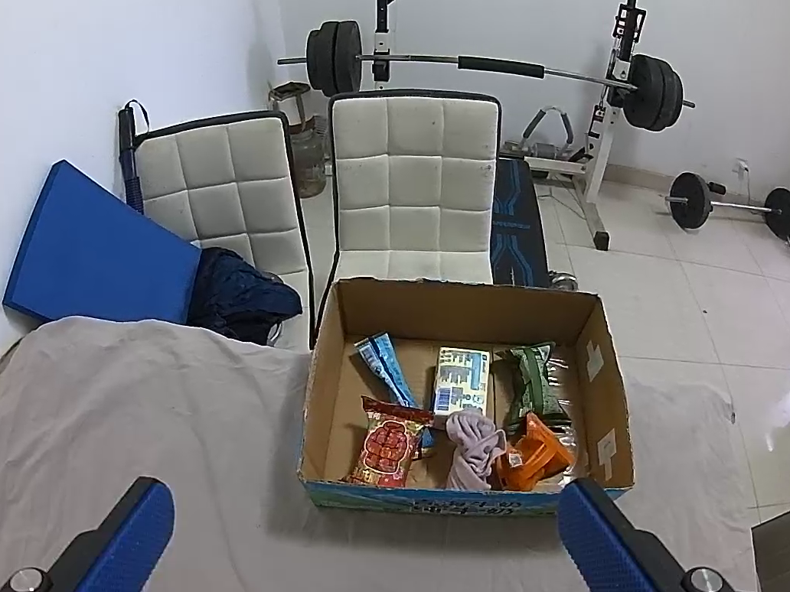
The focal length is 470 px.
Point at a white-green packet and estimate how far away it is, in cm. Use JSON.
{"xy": [462, 376], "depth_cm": 53.3}
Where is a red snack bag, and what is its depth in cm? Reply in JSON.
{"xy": [386, 444], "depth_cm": 49.4}
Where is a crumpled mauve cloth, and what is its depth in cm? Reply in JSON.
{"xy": [471, 447], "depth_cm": 46.4}
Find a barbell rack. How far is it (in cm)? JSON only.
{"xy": [497, 67], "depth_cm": 146.9}
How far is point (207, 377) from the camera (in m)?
0.599
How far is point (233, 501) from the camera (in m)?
0.497
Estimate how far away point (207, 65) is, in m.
1.202
